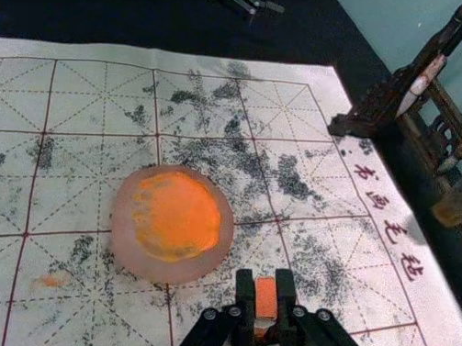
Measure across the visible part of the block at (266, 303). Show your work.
Physical span ≈ 1.7 cm
Edges: (266, 277), (266, 319)
Apparent span = 319 − 277 = 42 px
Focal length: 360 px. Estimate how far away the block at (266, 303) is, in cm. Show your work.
Distance from the camera = focal length × physical span ÷ apparent span = 360 × 1.7 ÷ 42 = 14.6 cm
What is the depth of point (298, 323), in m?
0.141
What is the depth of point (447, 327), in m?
0.297
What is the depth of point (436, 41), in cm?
33.0
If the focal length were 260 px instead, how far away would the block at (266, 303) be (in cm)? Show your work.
Distance from the camera = focal length × physical span ÷ apparent span = 260 × 1.7 ÷ 42 = 10.5 cm
